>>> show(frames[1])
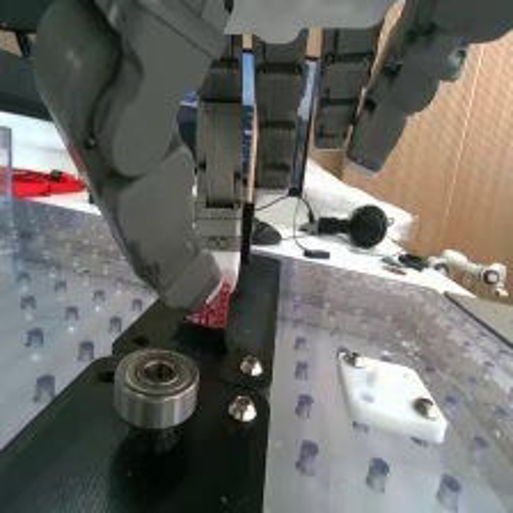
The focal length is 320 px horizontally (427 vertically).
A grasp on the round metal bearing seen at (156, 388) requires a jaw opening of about 22 millimetres.
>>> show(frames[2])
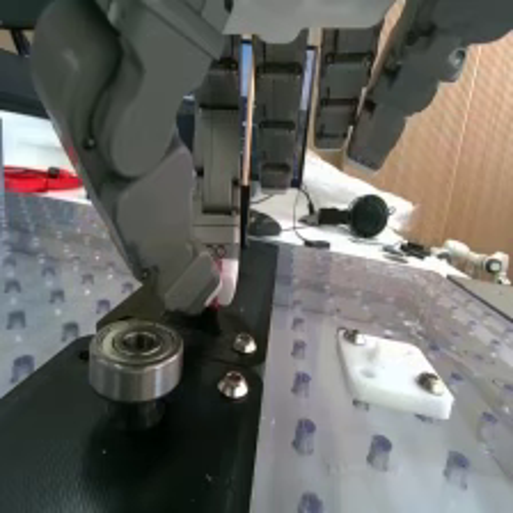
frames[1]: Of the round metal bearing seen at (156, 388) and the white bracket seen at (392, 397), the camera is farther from the white bracket.
